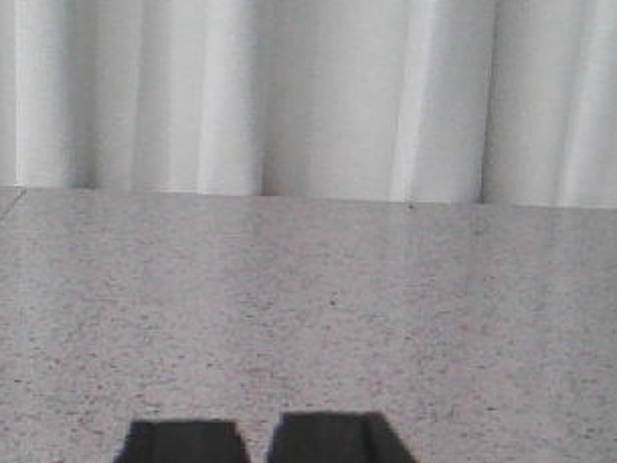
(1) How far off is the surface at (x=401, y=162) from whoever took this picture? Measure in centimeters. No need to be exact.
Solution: 74 centimeters
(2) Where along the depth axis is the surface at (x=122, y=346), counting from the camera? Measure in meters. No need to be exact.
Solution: 0.45 meters
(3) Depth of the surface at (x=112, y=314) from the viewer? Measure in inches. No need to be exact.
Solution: 19 inches
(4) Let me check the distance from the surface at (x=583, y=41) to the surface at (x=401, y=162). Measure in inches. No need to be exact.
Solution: 6 inches
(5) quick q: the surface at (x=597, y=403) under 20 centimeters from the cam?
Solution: no
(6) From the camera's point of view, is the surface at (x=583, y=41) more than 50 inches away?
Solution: no
